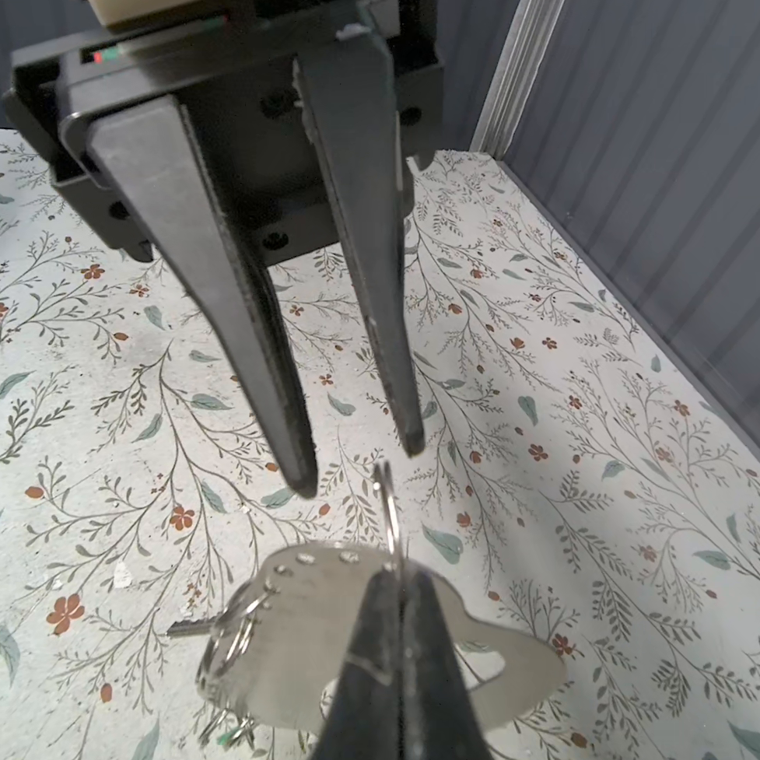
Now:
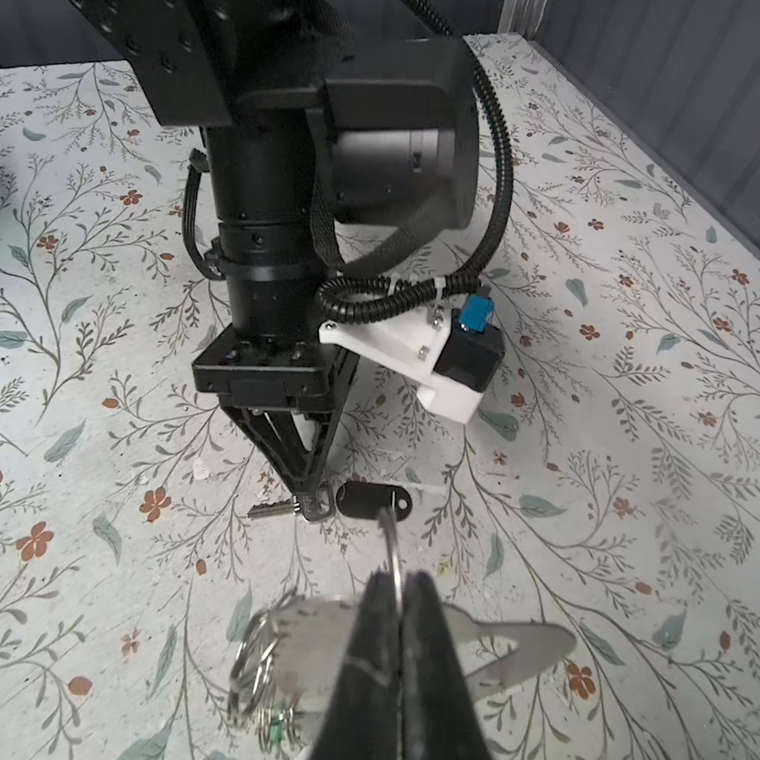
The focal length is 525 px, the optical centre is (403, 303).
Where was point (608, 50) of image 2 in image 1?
[569, 180]
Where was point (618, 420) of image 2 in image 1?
[562, 548]
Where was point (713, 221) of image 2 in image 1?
[658, 350]
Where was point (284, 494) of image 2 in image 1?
[210, 610]
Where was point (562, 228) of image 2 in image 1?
[517, 344]
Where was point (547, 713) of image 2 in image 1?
out of view
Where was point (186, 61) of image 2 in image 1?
moved
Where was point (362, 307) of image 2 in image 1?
moved
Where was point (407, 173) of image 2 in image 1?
moved
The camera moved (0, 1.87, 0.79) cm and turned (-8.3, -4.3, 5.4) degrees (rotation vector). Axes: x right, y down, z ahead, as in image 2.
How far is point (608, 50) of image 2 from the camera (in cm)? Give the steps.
Match in image 1: (569, 180)
Lens distortion: small, but non-square pixels can throw off triangulation
Depth: about 72.6 cm
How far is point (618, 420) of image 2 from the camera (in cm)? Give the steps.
Match in image 1: (562, 548)
Lens distortion: small, but non-square pixels can throw off triangulation
Depth: about 40.0 cm
